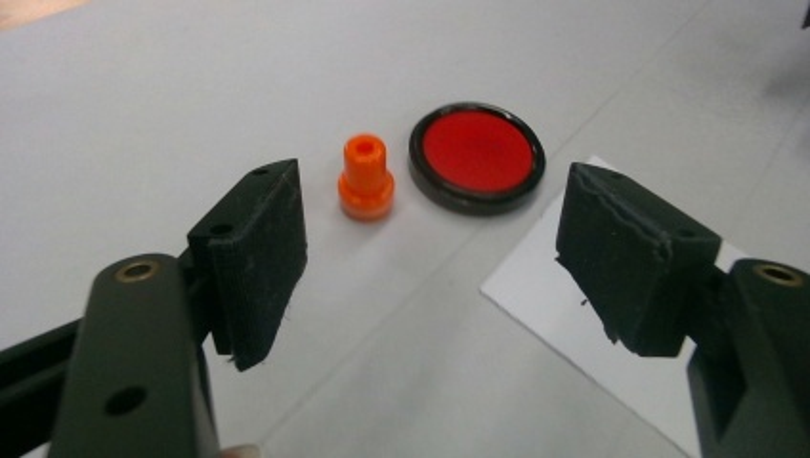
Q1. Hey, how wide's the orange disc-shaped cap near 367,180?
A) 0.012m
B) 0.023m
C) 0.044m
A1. B)

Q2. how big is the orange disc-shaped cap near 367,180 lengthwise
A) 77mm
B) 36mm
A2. B)

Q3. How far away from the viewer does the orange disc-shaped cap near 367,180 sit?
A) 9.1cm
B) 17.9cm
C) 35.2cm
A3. B)

